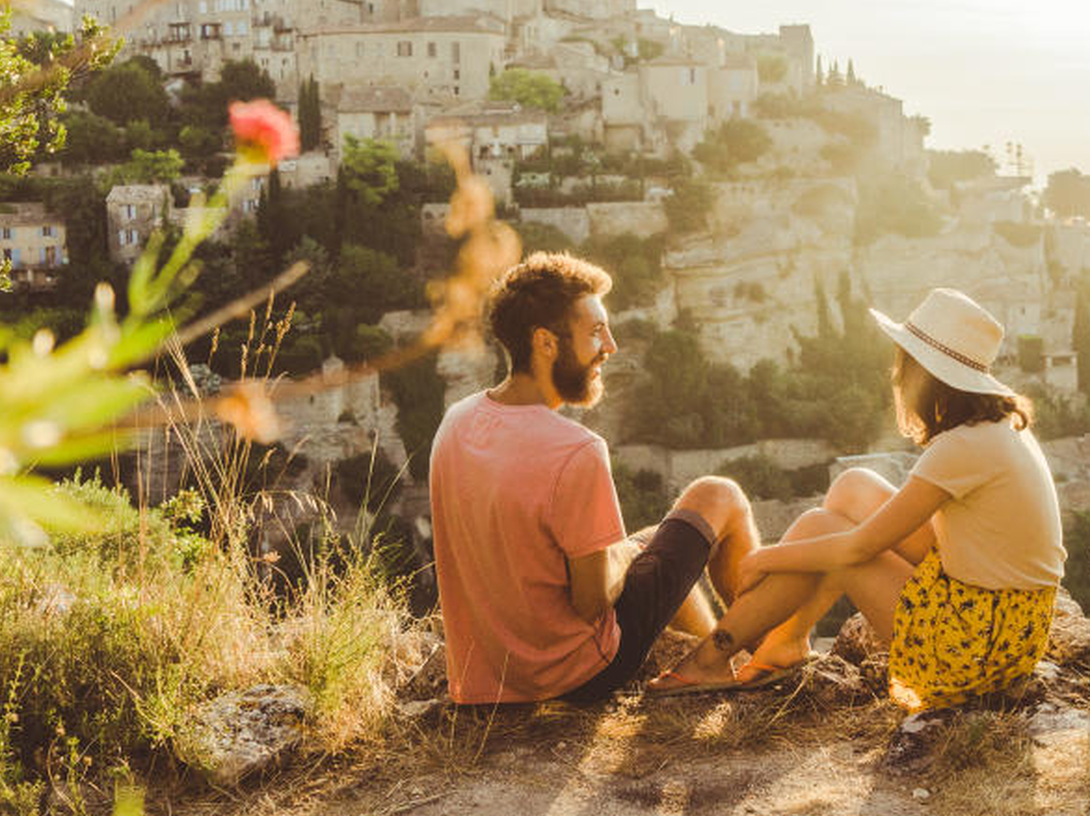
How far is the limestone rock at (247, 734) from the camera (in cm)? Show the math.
Edges: (189, 752), (308, 702)
Real size ≈ 25.5 cm
Apparent size = √((308 - 189)² + (752 - 702)²) = 129 px
Focal length ≈ 1240 px
Depth = focal length × real size / apparent size = 1240 × 25.5 / 129 = 245.1 cm
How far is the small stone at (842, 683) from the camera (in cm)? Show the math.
Edges: (802, 684), (870, 684)
Real size ≈ 16.0 cm
Apparent size = 870 - 802 = 68 px
Depth = focal length × real size / apparent size = 1240 × 16.0 / 68 = 291.8 cm
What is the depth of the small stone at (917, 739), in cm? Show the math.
Edges: (884, 765), (960, 712)
Real size ≈ 19.4 cm
Apparent size = √((960 - 884)² + (765 - 712)²) = 93 px
Depth = focal length × real size / apparent size = 1240 × 19.4 / 93 = 258.7 cm
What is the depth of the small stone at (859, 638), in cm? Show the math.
Edges: (832, 645), (887, 645)
Real size ≈ 14.3 cm
Apparent size = 887 - 832 = 55 px
Depth = focal length × real size / apparent size = 1240 × 14.3 / 55 = 322.4 cm
